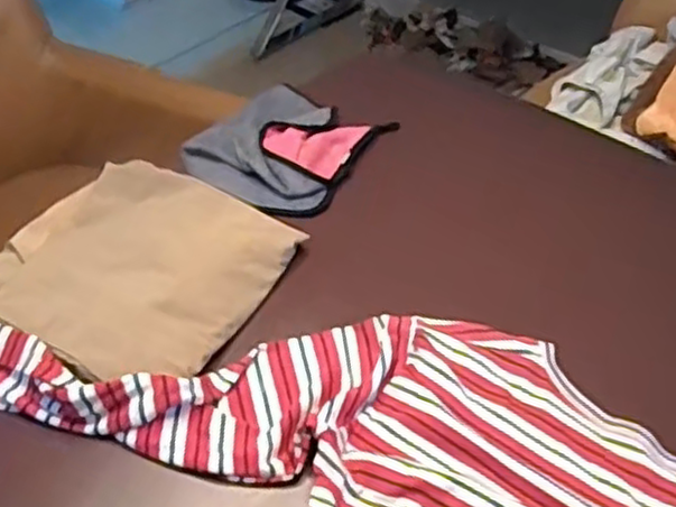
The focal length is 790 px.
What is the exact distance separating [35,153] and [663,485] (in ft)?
3.908

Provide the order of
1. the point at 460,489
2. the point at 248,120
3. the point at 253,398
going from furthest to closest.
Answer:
the point at 248,120 → the point at 253,398 → the point at 460,489

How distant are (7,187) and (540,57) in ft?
6.028

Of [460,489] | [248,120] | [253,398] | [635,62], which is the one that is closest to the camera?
[460,489]

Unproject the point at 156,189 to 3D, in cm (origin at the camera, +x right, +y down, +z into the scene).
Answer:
(-19.0, -6.7, 82.7)

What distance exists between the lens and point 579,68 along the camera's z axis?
1.339 metres

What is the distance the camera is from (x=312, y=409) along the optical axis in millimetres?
669

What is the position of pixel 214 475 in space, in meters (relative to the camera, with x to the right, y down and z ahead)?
(-0.097, 0.175, 0.628)

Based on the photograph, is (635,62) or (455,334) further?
(635,62)

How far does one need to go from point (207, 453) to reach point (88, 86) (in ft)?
3.202

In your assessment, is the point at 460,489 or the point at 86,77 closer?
the point at 460,489

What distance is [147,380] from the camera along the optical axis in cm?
64.9

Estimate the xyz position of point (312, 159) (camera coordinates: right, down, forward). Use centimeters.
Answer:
(-3.0, -10.8, 91.0)

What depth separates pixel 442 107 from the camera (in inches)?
43.05

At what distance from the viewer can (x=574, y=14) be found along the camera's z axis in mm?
2512

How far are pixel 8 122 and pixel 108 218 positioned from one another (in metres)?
0.704

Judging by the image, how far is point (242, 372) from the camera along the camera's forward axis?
706 mm

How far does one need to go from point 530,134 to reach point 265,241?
510 mm

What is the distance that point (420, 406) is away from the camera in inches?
27.04

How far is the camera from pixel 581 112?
1.311 metres

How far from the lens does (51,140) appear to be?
1425 millimetres

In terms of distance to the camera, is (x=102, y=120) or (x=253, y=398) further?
(x=102, y=120)

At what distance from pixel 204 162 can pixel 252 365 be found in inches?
11.57
